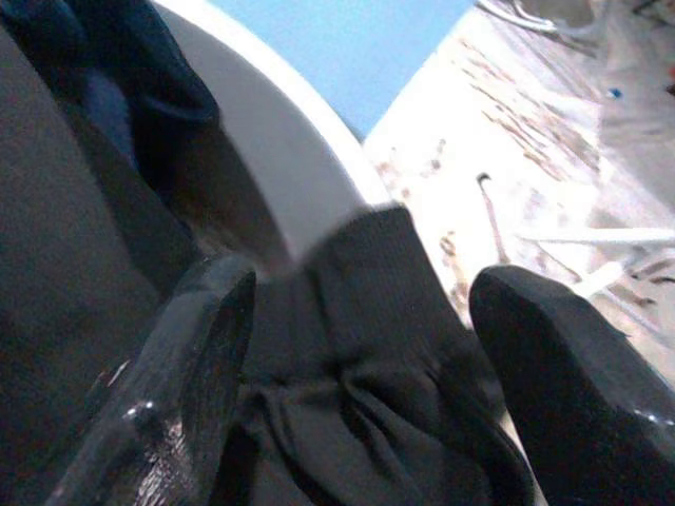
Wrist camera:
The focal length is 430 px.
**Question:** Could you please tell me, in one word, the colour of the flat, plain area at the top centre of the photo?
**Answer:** Blue

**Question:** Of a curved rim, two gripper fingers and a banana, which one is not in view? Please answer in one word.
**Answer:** Banana

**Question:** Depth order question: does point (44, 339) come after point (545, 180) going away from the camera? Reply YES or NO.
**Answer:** NO

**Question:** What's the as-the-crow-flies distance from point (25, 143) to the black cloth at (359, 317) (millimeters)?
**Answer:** about 98 mm

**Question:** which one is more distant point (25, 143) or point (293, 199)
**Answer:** point (293, 199)

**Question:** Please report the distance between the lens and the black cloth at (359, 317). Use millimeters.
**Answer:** about 126 mm

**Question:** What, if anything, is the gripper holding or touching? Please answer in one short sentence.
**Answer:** The gripper is holding a piece of black cloth with a ribbed band.

